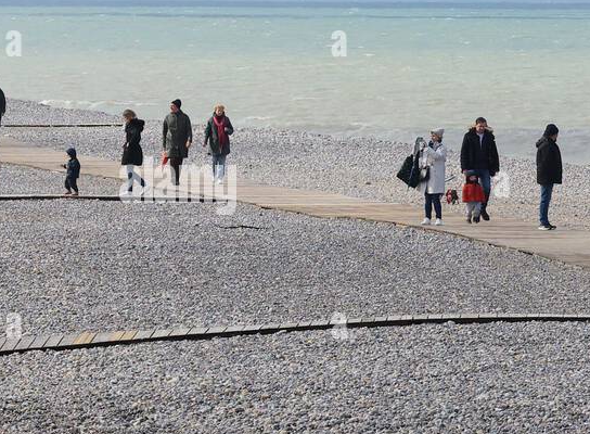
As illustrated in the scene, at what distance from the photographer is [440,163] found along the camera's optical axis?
23.8m

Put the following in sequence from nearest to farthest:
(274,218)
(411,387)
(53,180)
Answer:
(411,387)
(274,218)
(53,180)

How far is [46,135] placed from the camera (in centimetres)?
4299

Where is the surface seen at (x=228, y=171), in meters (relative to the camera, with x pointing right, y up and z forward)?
(-1.40, 0.94, 36.50)

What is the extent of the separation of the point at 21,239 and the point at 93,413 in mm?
8033

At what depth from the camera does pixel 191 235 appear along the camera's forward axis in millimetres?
20978

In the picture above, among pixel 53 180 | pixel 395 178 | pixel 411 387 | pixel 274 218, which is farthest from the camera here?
pixel 395 178

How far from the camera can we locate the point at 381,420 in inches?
478

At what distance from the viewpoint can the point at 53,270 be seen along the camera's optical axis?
1826cm

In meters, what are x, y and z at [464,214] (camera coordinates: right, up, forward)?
(2.46, 0.04, 25.52)

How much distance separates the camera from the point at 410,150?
4838cm

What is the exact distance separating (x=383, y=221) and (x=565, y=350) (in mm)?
9085

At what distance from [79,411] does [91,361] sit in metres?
1.66

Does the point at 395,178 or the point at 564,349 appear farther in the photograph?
the point at 395,178

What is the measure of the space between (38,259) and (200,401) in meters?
6.58

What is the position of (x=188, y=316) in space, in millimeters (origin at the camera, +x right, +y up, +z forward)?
(-994, -925, 16210)

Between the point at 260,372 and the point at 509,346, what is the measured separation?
247cm

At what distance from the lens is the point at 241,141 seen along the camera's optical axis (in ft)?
152

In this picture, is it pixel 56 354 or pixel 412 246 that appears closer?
pixel 56 354

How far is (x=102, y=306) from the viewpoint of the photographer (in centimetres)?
1653

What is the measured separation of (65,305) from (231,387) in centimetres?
391

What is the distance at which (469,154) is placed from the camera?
24.0 m

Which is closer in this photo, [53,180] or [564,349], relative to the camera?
[564,349]
